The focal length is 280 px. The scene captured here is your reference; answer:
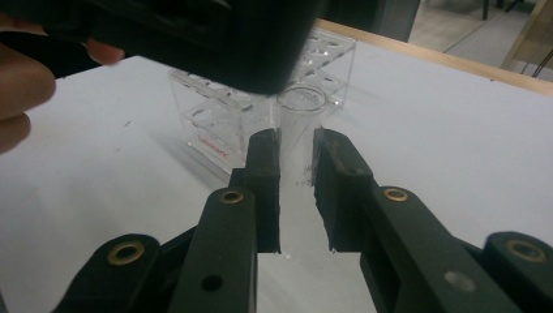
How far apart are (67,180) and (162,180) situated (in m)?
0.08

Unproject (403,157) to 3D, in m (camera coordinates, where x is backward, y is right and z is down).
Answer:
(-0.256, 0.115, 0.001)

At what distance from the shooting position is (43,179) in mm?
235

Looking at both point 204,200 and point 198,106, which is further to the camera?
point 198,106

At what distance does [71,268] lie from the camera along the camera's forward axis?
179 mm

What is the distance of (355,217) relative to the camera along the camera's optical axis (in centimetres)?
7.9

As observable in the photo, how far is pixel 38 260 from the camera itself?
0.600ft

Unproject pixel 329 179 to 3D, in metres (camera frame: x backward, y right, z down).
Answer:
(-0.083, 0.015, 0.007)

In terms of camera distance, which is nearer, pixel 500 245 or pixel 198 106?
pixel 500 245

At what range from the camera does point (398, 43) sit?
0.50 m

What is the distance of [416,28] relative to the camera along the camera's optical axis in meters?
2.50

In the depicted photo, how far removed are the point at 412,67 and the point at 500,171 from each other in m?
0.20

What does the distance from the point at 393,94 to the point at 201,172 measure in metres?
0.24

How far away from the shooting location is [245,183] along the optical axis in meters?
0.08

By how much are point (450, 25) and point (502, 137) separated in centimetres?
292.2

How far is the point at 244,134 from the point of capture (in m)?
0.20

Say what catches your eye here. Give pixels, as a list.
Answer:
- clear rack (215, 123)

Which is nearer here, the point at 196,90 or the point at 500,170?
the point at 196,90
